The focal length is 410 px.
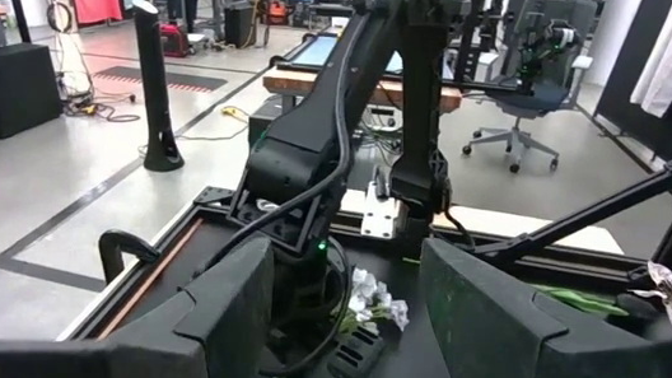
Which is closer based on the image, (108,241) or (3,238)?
(108,241)

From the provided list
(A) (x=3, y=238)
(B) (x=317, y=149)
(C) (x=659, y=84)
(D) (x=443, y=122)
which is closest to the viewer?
(B) (x=317, y=149)

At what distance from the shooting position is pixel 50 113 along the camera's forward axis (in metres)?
3.148

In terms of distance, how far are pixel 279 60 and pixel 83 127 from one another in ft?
7.038

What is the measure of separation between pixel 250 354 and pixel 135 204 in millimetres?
2422

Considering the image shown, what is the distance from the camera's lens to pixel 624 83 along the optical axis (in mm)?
3473

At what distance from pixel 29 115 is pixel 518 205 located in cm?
350.2

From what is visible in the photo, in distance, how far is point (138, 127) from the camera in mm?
3164

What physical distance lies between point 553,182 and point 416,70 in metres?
2.702

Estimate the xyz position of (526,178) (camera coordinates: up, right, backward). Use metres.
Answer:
(0.070, 1.285, -2.855)

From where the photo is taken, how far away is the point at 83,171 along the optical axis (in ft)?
8.277

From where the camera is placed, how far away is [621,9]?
3705 mm

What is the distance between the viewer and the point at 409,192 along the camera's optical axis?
620mm

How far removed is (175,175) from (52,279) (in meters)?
1.010

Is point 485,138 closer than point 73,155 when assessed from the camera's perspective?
No

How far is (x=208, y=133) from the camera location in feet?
10.433

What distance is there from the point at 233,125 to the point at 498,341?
3.431 meters

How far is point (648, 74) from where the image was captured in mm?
3048

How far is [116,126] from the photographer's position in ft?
10.357

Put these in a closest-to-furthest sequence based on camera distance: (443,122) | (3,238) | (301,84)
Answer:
1. (301,84)
2. (3,238)
3. (443,122)

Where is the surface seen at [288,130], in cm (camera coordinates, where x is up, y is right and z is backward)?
(4.6, -3.8, -32.4)

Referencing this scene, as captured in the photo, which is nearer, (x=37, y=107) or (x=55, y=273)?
(x=55, y=273)

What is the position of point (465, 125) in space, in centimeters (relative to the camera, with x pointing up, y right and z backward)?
(56.0, 112.9, -368.1)
